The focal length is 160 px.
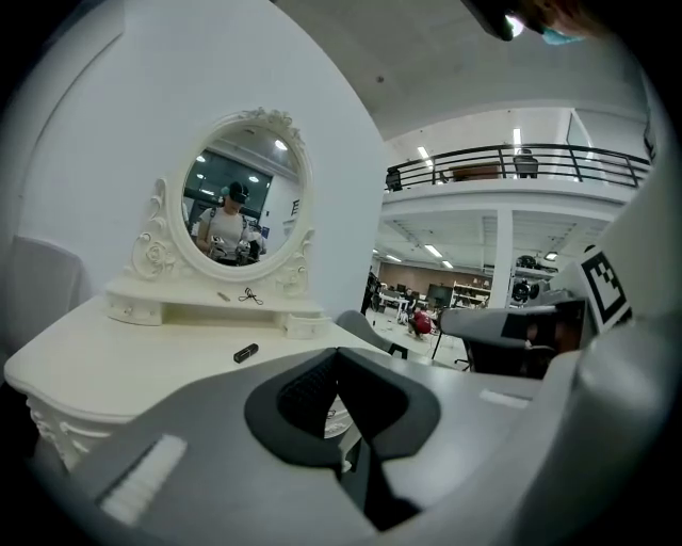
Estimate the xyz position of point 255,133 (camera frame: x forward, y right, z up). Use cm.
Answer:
(49.0, -32.7, 54.9)

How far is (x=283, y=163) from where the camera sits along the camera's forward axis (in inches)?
23.56

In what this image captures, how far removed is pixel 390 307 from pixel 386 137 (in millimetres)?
5327

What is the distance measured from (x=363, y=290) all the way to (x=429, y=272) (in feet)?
16.47

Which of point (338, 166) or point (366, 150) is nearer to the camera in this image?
point (338, 166)

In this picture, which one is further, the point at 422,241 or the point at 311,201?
the point at 422,241

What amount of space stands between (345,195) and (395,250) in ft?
13.61

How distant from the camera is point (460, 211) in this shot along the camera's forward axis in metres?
2.27

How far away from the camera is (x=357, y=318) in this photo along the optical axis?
3.305 feet

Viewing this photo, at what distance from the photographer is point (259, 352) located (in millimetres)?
381

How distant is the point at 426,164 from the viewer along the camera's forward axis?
9.305 feet

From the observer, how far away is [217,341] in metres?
0.36

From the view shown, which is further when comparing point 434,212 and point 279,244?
point 434,212

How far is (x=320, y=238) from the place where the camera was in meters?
0.78

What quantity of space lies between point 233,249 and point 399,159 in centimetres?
463.7

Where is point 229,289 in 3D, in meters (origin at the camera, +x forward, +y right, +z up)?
(0.509, -0.380, -0.070)

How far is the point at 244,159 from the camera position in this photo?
1.645ft

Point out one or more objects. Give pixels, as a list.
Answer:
- mirror [240,203]
